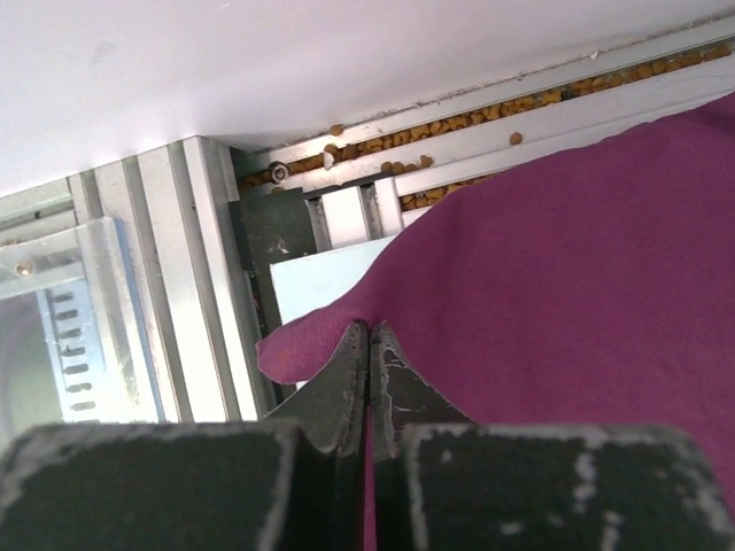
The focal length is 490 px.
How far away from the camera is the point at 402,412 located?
3.23 inches

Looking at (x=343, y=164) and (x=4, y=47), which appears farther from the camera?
(x=343, y=164)

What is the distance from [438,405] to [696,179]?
177 millimetres

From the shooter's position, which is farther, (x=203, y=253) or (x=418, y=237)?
(x=203, y=253)

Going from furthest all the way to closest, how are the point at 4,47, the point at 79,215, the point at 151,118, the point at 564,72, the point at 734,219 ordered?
the point at 79,215 → the point at 564,72 → the point at 151,118 → the point at 734,219 → the point at 4,47

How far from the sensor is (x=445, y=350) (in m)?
0.201

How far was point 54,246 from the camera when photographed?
0.291 m

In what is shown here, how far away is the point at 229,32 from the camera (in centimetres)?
16.9

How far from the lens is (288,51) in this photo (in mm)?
189

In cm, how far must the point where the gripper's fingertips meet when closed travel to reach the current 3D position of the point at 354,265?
9.5

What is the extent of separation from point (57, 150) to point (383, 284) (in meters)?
0.188

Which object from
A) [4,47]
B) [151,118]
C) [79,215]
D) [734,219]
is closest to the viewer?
[4,47]

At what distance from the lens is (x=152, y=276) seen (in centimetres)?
27.6

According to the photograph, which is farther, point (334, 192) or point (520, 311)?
point (334, 192)

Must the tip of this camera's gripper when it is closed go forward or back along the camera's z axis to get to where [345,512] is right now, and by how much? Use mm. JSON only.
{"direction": "back", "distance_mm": 94}

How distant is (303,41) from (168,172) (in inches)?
4.87

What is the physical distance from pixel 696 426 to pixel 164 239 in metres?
0.272

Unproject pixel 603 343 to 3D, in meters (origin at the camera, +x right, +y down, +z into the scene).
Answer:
(0.101, 0.029, 0.209)

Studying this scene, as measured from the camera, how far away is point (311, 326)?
155 mm

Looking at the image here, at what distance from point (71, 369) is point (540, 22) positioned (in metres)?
0.309

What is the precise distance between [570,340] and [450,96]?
0.480 feet

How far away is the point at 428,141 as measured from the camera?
27.6cm

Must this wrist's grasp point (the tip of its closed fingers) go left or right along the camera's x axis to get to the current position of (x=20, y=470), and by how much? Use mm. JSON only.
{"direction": "left", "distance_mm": 24}

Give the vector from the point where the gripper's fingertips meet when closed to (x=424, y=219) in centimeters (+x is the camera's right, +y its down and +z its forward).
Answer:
(2.2, -4.1, 5.2)

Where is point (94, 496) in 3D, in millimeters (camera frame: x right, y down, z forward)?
(-17, 14, 31)

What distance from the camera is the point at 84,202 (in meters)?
0.285

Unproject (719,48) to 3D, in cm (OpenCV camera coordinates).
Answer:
(17.5, -11.3, 24.0)
